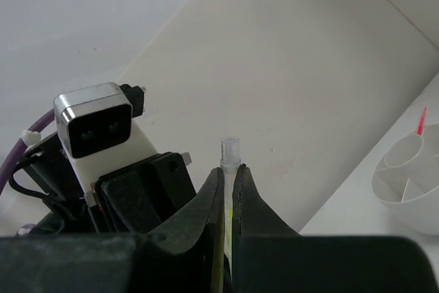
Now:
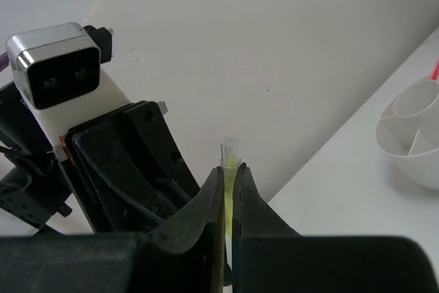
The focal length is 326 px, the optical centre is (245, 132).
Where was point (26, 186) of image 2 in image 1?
[59, 230]
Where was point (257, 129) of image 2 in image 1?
[262, 187]
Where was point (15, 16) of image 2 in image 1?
[47, 86]
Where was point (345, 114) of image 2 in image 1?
[345, 171]
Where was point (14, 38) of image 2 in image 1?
moved
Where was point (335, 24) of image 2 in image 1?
[330, 90]
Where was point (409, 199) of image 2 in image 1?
hidden
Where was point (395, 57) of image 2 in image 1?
[387, 117]
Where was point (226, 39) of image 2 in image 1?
[233, 105]
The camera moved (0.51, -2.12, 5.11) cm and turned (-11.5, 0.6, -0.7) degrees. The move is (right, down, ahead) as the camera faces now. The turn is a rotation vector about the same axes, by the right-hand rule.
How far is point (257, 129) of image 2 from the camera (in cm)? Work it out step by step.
Match in image 1: (262, 187)
Lens distortion: small
Without the rotation = (262, 187) rotated by (11.5, -0.6, 0.7) degrees = (258, 121)
Disparity in y = 121 - 129 = -8 px, too small to triangulate
Estimated depth ≈ 75.1 cm
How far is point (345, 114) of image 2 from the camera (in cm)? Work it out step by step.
Match in image 1: (345, 171)
Lens distortion: small
Without the rotation = (345, 171) rotated by (11.5, -0.6, 0.7) degrees = (341, 106)
Disparity in y = 106 - 114 = -8 px, too small to triangulate
Estimated depth ≈ 76.2 cm
